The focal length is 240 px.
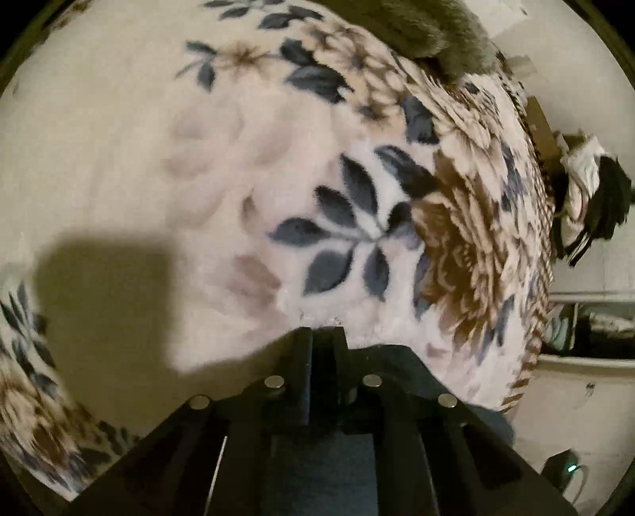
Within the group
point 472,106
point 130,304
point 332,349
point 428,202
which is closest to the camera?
point 130,304

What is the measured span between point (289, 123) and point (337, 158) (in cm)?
3.0

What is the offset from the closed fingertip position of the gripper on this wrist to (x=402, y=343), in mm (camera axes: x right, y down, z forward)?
(48, 10, 7)

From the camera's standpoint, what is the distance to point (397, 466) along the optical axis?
0.04 meters

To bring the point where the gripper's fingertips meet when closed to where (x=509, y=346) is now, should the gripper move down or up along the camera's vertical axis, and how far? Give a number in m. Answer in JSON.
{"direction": "down", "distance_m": 0.057}

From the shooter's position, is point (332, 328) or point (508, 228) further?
point (508, 228)

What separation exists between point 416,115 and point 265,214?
0.13 metres

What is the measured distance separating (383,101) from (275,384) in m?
0.16

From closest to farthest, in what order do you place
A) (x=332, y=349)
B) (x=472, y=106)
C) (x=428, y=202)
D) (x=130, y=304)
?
(x=130, y=304) < (x=332, y=349) < (x=428, y=202) < (x=472, y=106)

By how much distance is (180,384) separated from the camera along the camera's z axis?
86mm

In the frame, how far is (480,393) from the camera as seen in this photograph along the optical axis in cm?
19.3

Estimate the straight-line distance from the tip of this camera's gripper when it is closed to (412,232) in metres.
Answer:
0.08

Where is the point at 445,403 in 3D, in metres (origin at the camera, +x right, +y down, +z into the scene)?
(0.040, 0.044, 0.064)

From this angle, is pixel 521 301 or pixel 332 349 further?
pixel 521 301

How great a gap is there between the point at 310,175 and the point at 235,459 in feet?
0.37

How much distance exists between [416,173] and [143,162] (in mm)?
149

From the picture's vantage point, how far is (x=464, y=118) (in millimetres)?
176

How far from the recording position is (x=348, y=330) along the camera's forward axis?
12.2 cm

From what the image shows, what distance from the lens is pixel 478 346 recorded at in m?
0.18

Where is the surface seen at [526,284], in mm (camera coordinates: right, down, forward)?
(263, 20, 237)

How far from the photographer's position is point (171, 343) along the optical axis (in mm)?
86

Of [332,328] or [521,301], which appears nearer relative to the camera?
[332,328]

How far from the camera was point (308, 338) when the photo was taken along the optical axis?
0.10 meters

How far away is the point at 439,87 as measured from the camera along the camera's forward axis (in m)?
0.17

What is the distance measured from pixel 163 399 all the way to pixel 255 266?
77mm

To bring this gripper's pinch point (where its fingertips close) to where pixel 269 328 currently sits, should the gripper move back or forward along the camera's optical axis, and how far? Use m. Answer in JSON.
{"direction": "back", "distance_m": 0.024}

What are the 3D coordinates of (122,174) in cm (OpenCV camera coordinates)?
(-8.6, -4.0, 7.2)
